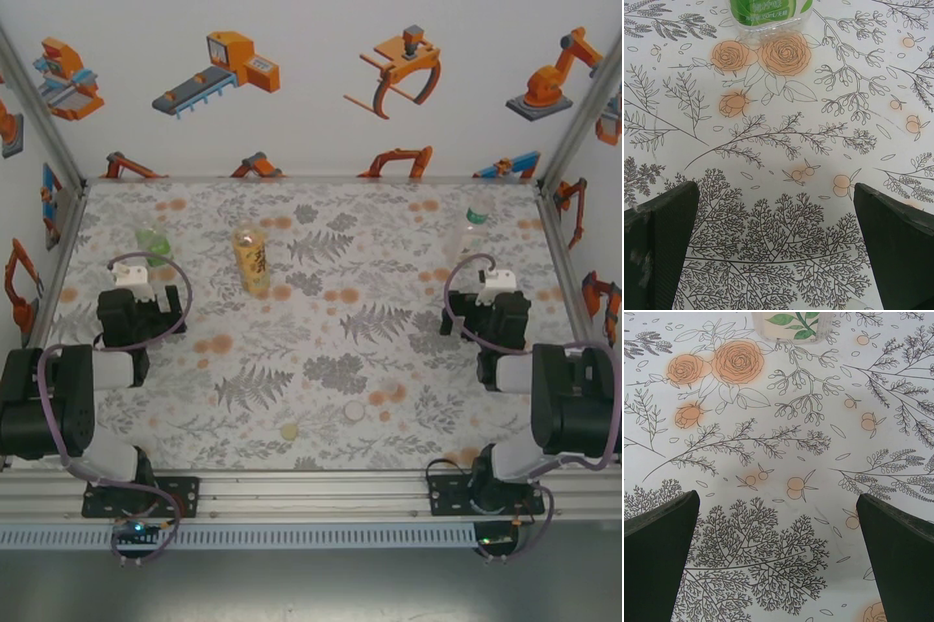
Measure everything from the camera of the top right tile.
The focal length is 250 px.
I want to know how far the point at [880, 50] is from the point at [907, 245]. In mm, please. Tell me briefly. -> The real-world distance between the point at [880, 50] and the point at [907, 245] is approximately 158 millimetres.
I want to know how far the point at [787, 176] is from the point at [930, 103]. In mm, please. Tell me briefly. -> The real-world distance between the point at [787, 176] and the point at [930, 103] is approximately 119 millimetres.
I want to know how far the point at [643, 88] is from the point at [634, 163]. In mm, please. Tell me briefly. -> The real-world distance between the point at [643, 88] and the point at [634, 163] is approximately 56 millimetres.
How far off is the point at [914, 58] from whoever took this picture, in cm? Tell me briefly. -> The point at [914, 58] appears at a camera distance of 19.5 centimetres.
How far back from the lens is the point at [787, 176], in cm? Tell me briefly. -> The depth of the point at [787, 176] is 17.0 centimetres.
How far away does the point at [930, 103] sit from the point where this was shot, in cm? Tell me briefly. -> The camera is separated from the point at [930, 103] by 18.7 centimetres.
